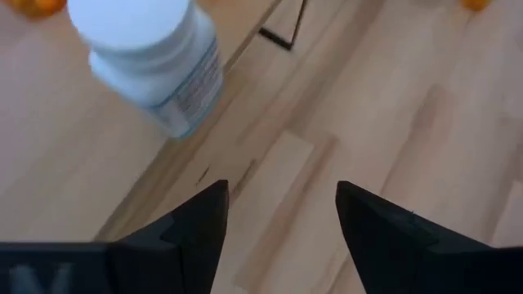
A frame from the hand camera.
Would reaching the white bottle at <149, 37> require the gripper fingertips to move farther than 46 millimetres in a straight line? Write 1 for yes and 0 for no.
1
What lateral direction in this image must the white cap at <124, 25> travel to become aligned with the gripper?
Right.
